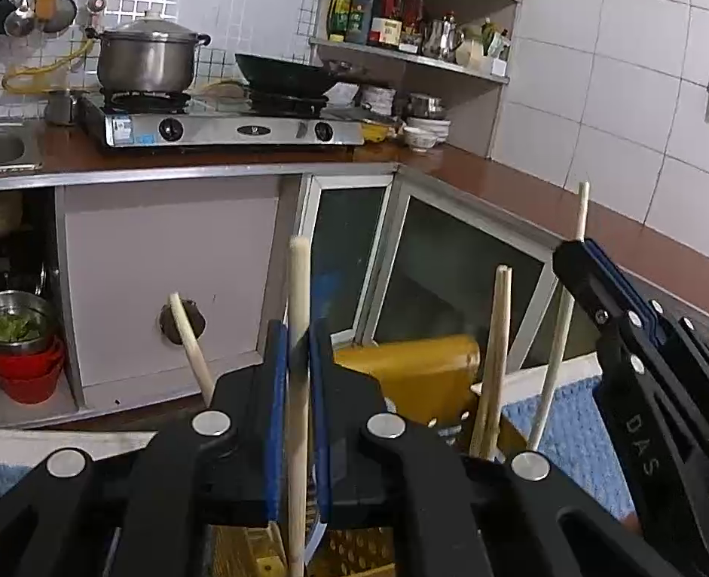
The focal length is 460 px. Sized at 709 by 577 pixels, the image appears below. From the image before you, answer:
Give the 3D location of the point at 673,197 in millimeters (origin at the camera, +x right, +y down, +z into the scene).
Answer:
(1028, -238, 1212)

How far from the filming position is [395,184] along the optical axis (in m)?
1.309

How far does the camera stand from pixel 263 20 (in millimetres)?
1389

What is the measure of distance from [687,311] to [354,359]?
34.97 inches

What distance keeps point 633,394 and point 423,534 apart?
95 mm

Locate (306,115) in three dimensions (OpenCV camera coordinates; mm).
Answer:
(-121, -448, 1151)

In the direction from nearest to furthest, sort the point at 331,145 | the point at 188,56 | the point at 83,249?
1. the point at 83,249
2. the point at 188,56
3. the point at 331,145

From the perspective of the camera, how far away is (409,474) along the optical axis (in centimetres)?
7.2

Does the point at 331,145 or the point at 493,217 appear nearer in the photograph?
the point at 493,217

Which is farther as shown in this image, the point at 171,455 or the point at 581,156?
the point at 581,156

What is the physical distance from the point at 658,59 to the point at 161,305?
1.647 m

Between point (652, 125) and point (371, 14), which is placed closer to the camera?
point (652, 125)

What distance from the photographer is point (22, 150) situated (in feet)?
2.554

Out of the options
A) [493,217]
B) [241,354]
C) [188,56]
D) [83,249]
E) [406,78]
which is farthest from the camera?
[406,78]

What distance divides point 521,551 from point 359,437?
37mm

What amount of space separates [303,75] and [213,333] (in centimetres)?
75.3

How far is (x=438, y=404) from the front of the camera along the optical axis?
0.232 meters

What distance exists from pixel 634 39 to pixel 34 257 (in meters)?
1.990

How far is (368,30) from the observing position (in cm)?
146.5

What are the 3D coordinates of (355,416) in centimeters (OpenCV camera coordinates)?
(0.1, 2.5, 9.0)

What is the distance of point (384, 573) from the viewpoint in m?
0.151

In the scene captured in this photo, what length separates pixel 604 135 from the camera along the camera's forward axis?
134.1cm

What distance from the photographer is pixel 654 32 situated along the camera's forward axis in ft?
3.615
